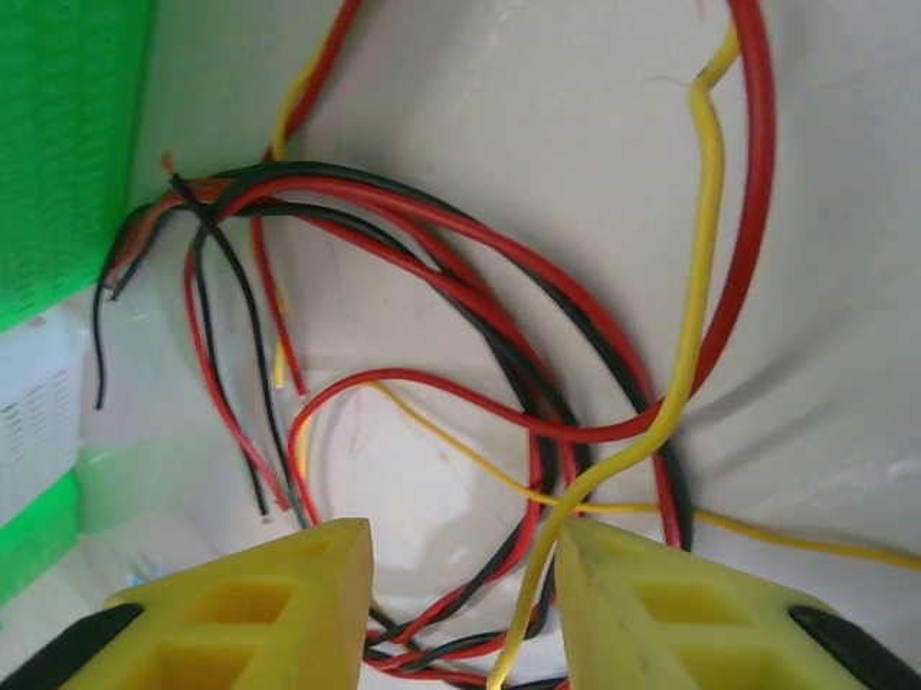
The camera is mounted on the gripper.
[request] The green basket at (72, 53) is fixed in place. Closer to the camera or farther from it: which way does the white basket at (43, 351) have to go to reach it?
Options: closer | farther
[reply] closer
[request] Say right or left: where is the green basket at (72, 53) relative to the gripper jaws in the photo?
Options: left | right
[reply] left
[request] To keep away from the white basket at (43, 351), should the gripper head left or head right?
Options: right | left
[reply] right
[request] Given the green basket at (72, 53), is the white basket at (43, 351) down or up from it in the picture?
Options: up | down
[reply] down
